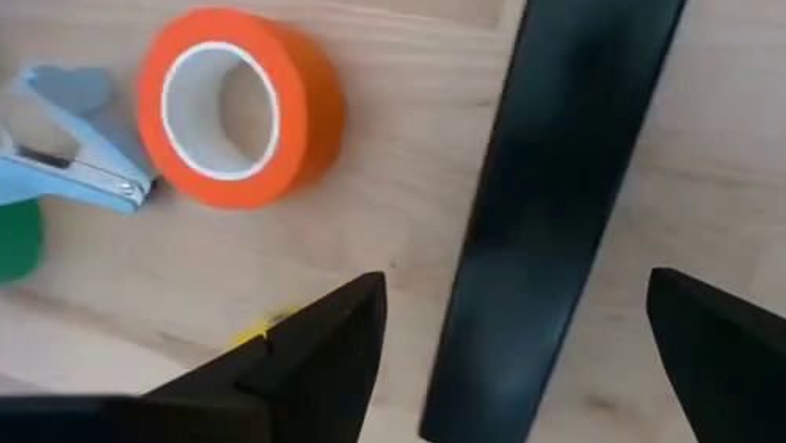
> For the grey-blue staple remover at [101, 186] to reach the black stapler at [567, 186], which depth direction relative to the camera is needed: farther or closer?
closer
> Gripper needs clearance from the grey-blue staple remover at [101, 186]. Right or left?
right
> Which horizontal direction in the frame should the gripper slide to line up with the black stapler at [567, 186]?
right
